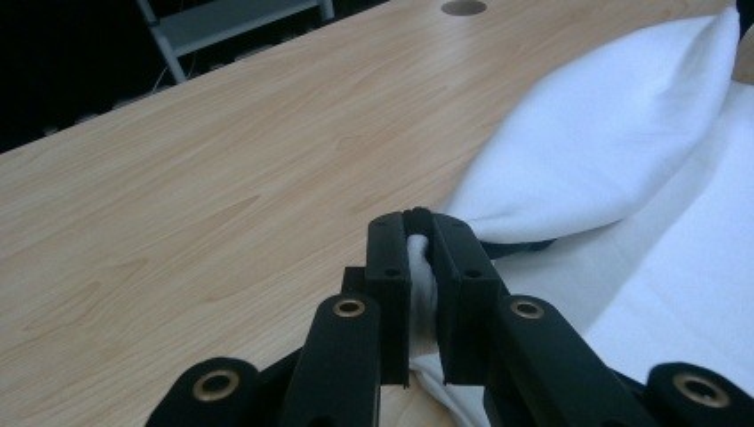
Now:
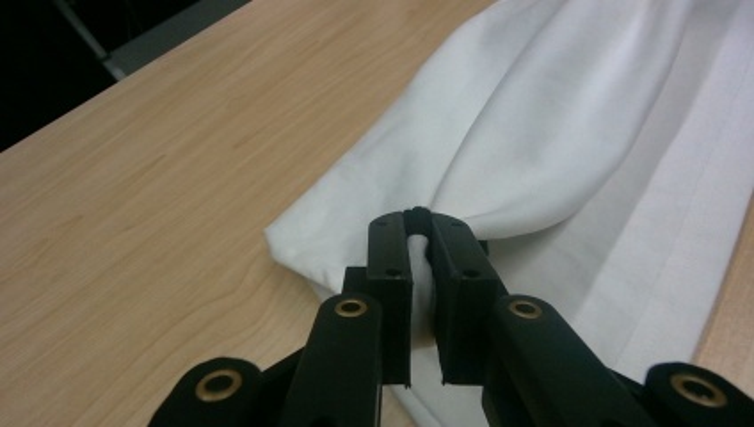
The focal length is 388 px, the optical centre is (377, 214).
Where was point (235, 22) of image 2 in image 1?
[337, 36]
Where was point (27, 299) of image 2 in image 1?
[64, 379]
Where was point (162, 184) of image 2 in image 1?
[255, 241]
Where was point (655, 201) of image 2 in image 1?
out of view
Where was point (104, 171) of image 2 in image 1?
[176, 199]
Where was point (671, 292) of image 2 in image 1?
out of view
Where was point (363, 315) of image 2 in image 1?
on the gripper
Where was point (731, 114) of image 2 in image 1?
out of view
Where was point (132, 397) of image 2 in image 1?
out of view
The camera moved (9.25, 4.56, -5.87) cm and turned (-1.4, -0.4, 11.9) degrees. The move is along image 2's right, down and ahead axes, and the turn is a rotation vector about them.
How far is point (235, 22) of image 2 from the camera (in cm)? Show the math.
Same point in image 1: (337, 36)
Lens distortion: small
Without the rotation = (337, 36) rotated by (1.4, 0.4, -11.9) degrees = (302, 37)
Disparity in x = 302 − 235 = 67 px
Pixels from centre = 302 − 377 = -75 px
Depth = (focal length × move right − pixels from centre × move ahead) / disparity = (388 × 9.25 − (-75) × (-5.87)) / 67 = (3589 − 440.25) / 67 = 3148.75 / 67 = 47.0 cm
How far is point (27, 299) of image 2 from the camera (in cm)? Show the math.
Same point in image 1: (64, 379)
Lens distortion: small
Without the rotation = (64, 379) rotated by (1.4, 0.4, -11.9) degrees = (111, 427)
Disparity in y = 427 − 299 = 128 px
Pixels from centre = 427 − 214 = 213 px
Depth = (focal length × move down − pixels from centre × move ahead) / disparity = (388 × 4.56 − 213 × (-5.87)) / 128 = (1769.28 − (-1250.31)) / 128 = 3019.59 / 128 = 23.6 cm
